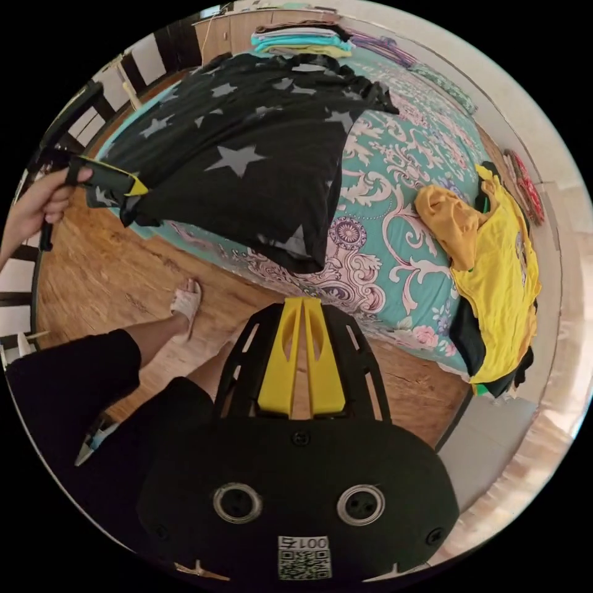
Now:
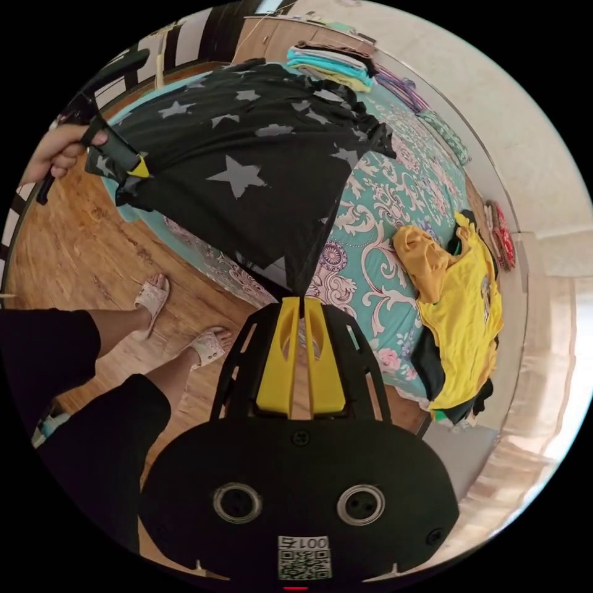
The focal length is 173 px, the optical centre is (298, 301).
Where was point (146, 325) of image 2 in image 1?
[185, 329]
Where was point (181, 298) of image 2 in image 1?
[213, 297]
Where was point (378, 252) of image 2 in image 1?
[401, 220]
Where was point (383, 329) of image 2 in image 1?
[416, 305]
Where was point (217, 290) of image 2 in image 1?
[246, 283]
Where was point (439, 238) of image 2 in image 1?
[465, 195]
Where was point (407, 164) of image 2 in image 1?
[414, 120]
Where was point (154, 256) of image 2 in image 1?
[180, 263]
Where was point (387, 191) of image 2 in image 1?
[398, 152]
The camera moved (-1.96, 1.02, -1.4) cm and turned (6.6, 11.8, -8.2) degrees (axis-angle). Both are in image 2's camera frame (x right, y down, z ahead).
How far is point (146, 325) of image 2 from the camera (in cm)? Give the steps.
Match in image 1: (185, 329)
Lens distortion: too large to triangulate
Depth ≈ 61.8 cm
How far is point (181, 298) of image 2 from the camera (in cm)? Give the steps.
Match in image 1: (213, 297)
Lens distortion: too large to triangulate
Depth ≈ 72.7 cm
